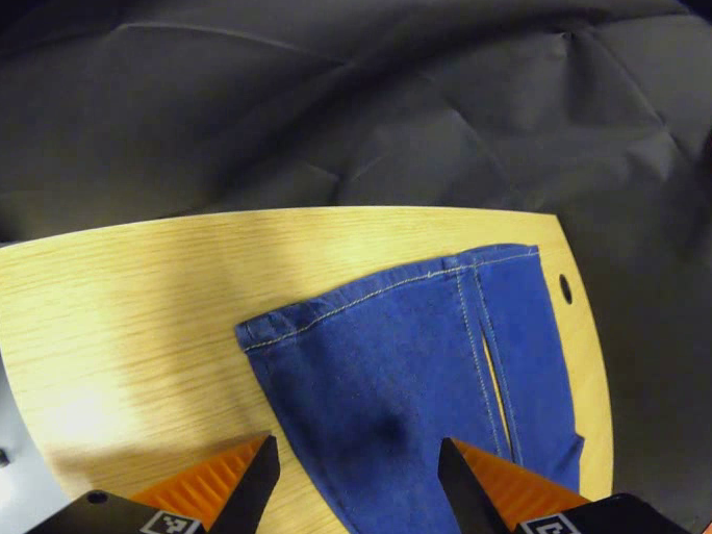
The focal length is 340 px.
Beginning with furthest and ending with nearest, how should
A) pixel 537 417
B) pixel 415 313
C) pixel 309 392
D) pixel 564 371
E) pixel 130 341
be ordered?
pixel 564 371 → pixel 537 417 → pixel 415 313 → pixel 309 392 → pixel 130 341

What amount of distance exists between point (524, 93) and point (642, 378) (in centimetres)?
71.6

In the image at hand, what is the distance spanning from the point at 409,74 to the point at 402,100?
2.79 inches

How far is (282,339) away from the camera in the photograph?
171 mm

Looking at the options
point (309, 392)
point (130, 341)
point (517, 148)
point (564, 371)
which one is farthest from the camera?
point (517, 148)

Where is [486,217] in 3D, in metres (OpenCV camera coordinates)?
(0.154, -0.071, 0.372)

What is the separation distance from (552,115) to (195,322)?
0.721 metres

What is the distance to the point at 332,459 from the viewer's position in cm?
15.8

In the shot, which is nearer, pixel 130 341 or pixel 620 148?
pixel 130 341

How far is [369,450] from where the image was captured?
0.569 feet

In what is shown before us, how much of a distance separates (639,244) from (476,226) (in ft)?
1.425

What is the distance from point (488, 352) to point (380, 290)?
134 mm

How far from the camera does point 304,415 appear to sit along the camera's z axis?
6.33 inches

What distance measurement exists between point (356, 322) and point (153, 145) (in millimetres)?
516

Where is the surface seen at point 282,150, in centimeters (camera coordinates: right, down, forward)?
(-16.0, -29.5, 68.4)

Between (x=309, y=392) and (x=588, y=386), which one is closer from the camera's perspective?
(x=309, y=392)

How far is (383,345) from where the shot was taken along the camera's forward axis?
0.692 ft

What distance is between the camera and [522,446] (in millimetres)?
265

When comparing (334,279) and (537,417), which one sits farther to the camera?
(537,417)

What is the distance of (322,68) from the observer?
1.510ft

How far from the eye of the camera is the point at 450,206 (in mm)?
734

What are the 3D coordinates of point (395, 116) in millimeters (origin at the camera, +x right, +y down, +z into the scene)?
(78, -364, 634)

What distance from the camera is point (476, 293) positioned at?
289 millimetres
